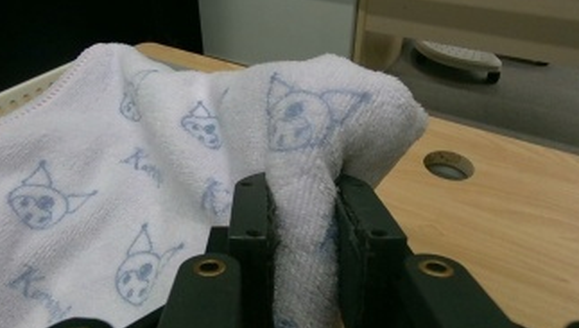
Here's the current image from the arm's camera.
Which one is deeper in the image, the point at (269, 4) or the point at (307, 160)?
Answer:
The point at (269, 4) is deeper.
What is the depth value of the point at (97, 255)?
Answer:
About 11.5 centimetres.
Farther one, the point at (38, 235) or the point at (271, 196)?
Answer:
The point at (38, 235) lies farther out.
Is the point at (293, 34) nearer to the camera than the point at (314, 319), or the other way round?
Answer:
Closer: the point at (314, 319)
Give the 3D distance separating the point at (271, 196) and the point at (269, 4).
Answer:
approx 156.5 centimetres
